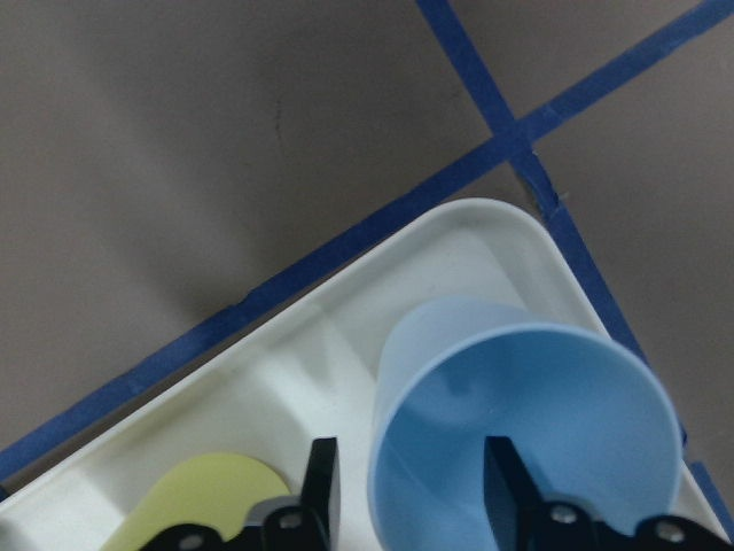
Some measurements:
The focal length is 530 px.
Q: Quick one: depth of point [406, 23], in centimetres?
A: The distance between the lens and point [406, 23] is 18.8 centimetres.
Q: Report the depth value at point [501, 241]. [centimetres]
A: The range from the camera to point [501, 241] is 20.0 centimetres.
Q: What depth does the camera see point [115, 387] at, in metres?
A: From the lens, point [115, 387] is about 0.201 metres away.
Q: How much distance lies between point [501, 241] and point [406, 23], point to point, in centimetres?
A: The direct distance between point [501, 241] and point [406, 23] works out to 8.5 centimetres.
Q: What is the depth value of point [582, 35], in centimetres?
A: The estimated depth of point [582, 35] from the camera is 19.3 centimetres.
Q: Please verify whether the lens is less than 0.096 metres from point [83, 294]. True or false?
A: False.
